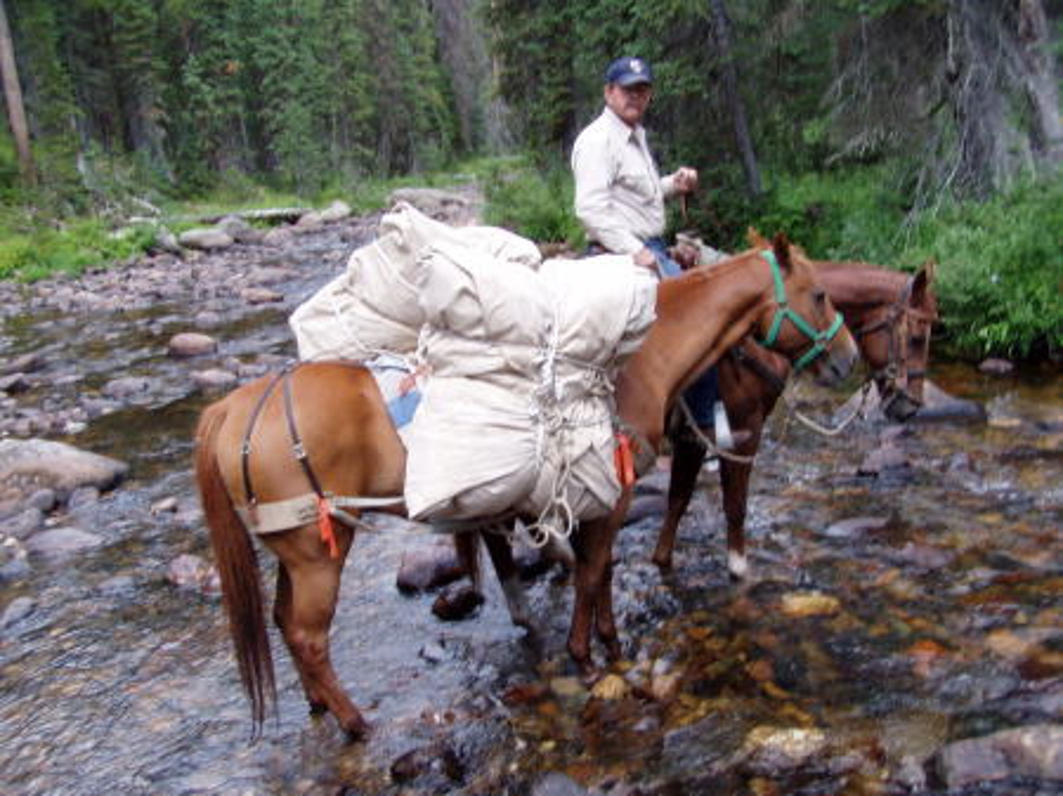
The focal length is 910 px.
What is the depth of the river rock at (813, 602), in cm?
539.5
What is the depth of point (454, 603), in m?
5.801
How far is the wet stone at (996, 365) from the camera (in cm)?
907.0
